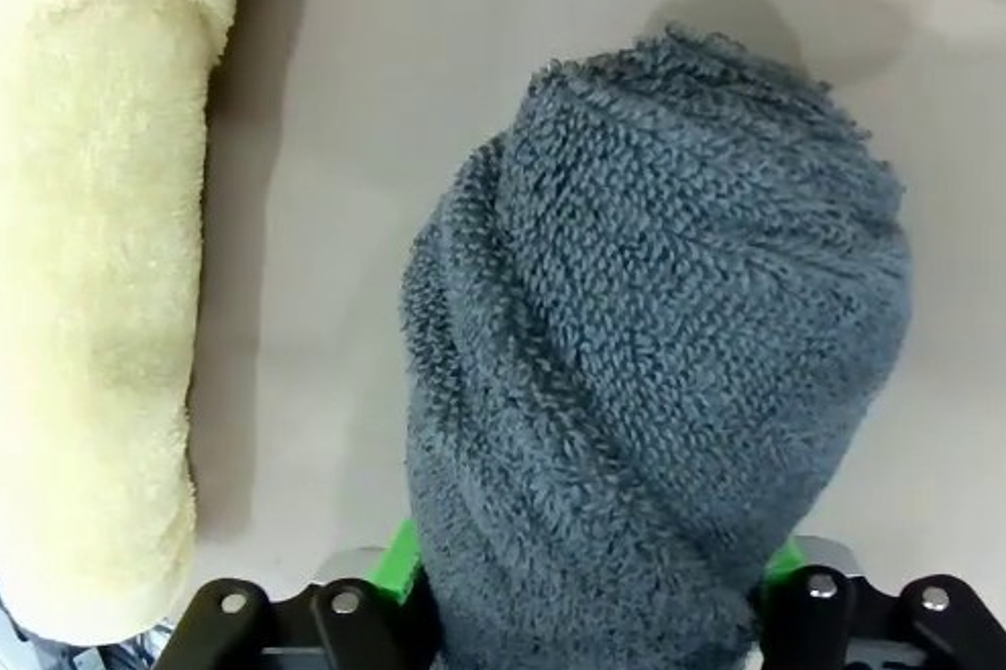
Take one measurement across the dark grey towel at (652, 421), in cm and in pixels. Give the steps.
True size: about 6.6 cm
Edges: (402, 296), (812, 501)
Apparent size = sqrt((812 - 402)^2 + (501 - 296)^2) = 458 px
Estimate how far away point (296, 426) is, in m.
0.194
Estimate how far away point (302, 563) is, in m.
0.214
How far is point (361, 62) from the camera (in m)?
0.155
